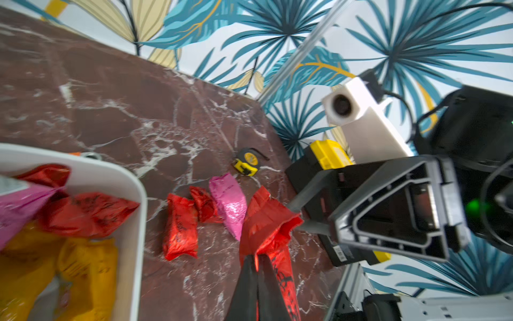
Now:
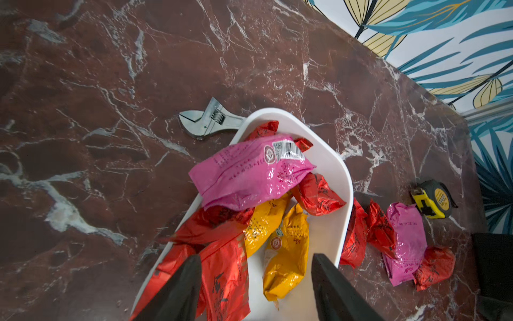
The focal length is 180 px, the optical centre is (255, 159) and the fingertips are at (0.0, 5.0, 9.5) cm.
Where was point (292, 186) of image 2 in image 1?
[19, 224]
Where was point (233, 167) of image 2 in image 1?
out of view
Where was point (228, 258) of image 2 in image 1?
out of view
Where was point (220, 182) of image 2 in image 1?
out of view
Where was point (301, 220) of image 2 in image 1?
[78, 251]
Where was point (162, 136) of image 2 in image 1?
out of view
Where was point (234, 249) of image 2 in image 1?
out of view
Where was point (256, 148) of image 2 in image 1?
out of view
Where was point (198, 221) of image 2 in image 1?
out of view
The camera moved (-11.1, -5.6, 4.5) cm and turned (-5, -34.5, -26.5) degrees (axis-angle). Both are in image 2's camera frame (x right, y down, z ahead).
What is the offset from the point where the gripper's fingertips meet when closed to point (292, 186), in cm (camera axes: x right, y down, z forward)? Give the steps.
In image 1: (19, 224)
Lens distortion: small
With the camera's turn undone = (19, 224) rotated by (5, 34.5, 26.5) degrees = (195, 136)
Parallax in x = 195 − 292 = -97 px
Pixels from centre = 195 − 255 = -60 px
Depth = (focal length × move right − pixels from centre × move ahead) / parallax = (180 × (-11.1) − (-60) × 4.5) / (-97) = (-1998 − (-270)) / (-97) = -1728 / (-97) = 17.8 cm
Right of the camera ≈ 3.7 cm
Down from the camera ≈ 2.4 cm
From the fingertips = (right, down, depth) − fingertips = (3.7, 2.4, 17.8) − (0.0, 5.0, 9.5) = (3.7, -2.6, 8.3) cm
Is that point where the fingertips would close? no
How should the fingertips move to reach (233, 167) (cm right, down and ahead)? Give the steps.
In image 1: out of view, so can't triangulate
Estimated depth ≈ 13.6 cm
Right of the camera = (x − centre x) × depth / focal length = (233 − 255) × 13.6 / 180 = -1.7 cm
Down from the camera = (y − centre y) × depth / focal length = (167 − 159) × 13.6 / 180 = 0.6 cm
From the fingertips = (right, down, depth) − fingertips = (-1.7, 0.6, 13.6) − (0.0, 5.0, 9.5) = (-1.7, -4.4, 4.1) cm
Is that point where the fingertips would close? no
